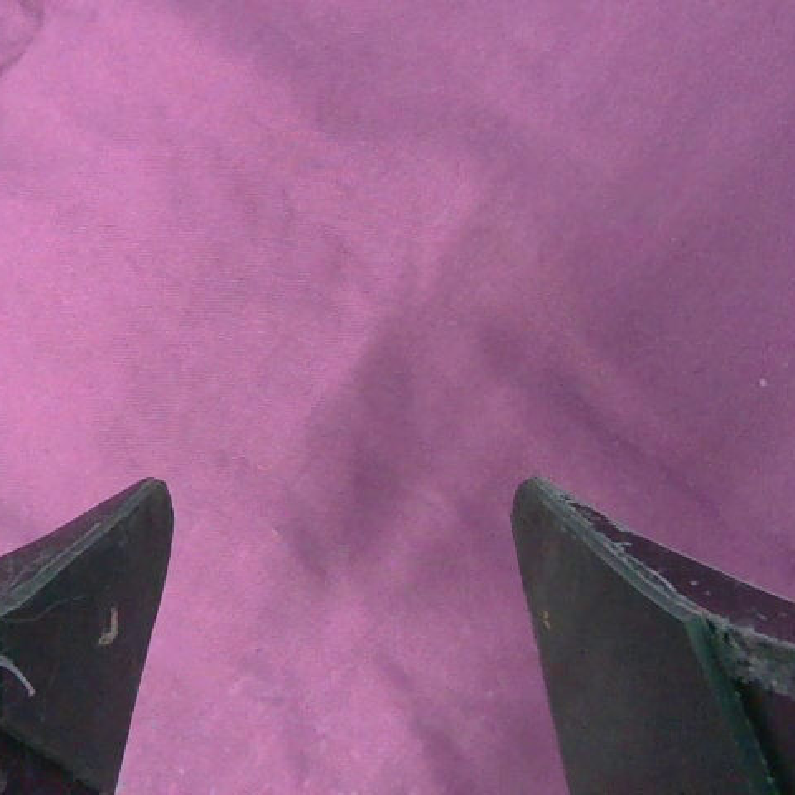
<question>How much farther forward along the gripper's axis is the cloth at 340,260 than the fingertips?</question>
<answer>10.5 centimeters</answer>
